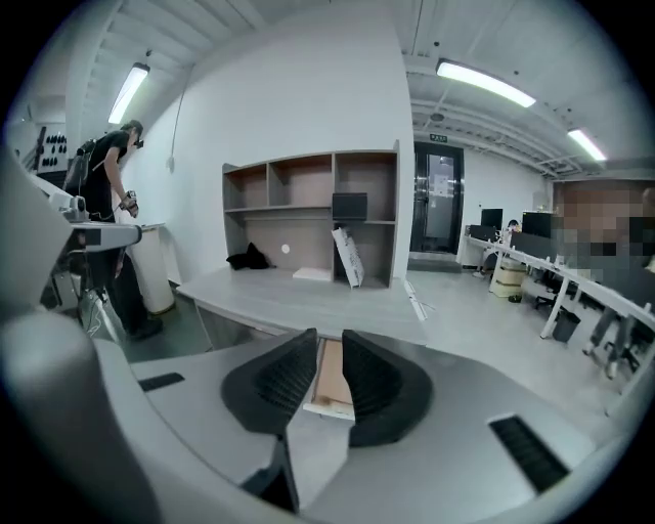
> Report the depth value at the point at <455, 195>.
Options: 2.90 m | 5.00 m
2.90 m
> Find the distance between the point at <440, 247> and the camera.
Options: 3.32 m | 10.30 m | 5.85 m | 1.89 m
3.32 m
> which one is more distant the drawer at <330, 379> or the point at <413, 253>
Options: the drawer at <330, 379> | the point at <413, 253>
the point at <413, 253>
> I'm trying to figure out if the point at <373, 189> or the point at <441, 322> is closer to the camera. Which?
Options: the point at <441, 322> | the point at <373, 189>
the point at <373, 189>
> Is the distance from the camera to the point at <452, 135> smaller than the distance from the camera to the point at <221, 281>?
Options: Yes | No
No
